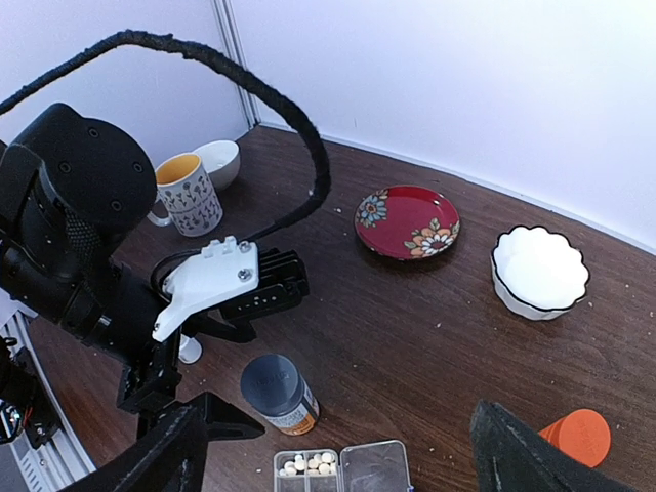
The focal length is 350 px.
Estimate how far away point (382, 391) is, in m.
0.359
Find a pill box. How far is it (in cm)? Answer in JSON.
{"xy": [338, 469], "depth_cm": 29.5}
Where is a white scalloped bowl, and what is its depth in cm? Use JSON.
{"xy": [540, 269], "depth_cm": 42.1}
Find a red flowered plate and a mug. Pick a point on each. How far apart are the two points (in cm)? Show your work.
Red flowered plate: pixel (407, 221), depth ≈ 51.9 cm
Mug: pixel (188, 195), depth ≈ 49.9 cm
Difference across the image ≈ 33.7 cm
Depth difference = 51.9 − 49.9 = 2.0 cm
Distance = √(difference across the image² + depth difference²) = √(33.7² + 2.0²) = 33.8 cm
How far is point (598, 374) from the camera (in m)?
0.317
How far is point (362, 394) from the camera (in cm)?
35.9
